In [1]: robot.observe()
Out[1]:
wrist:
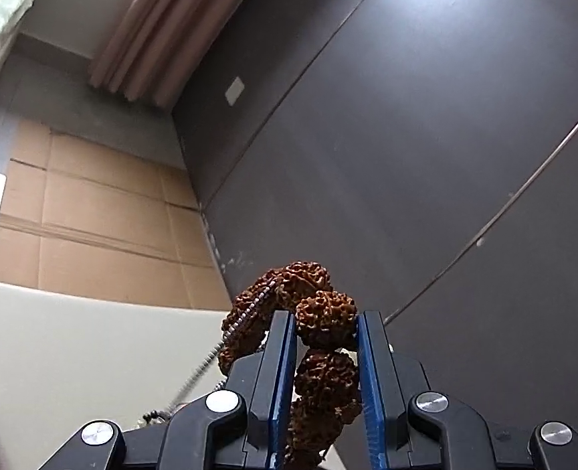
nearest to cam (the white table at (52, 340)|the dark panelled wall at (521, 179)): The white table
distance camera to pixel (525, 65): 661 millimetres
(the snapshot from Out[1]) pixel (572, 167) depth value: 573 millimetres
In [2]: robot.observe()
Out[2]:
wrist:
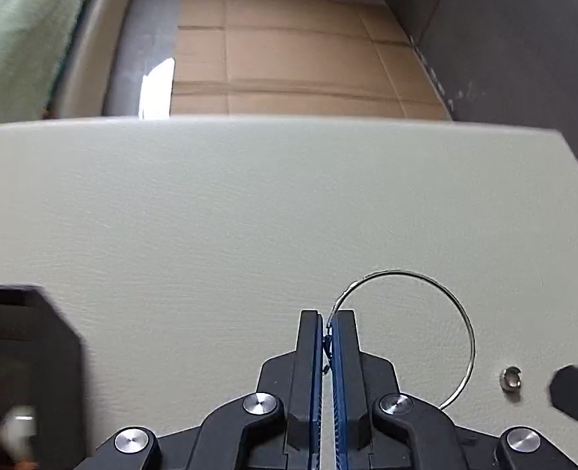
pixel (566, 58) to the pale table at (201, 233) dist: 746 millimetres
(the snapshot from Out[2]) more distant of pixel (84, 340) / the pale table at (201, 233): The pale table at (201, 233)
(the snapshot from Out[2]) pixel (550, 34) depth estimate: 604 millimetres
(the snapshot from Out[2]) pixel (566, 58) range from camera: 581 millimetres
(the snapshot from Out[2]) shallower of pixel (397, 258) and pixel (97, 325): Pixel (97, 325)
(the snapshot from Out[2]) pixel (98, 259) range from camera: 171 millimetres
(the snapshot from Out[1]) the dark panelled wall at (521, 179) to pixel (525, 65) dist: 240 millimetres
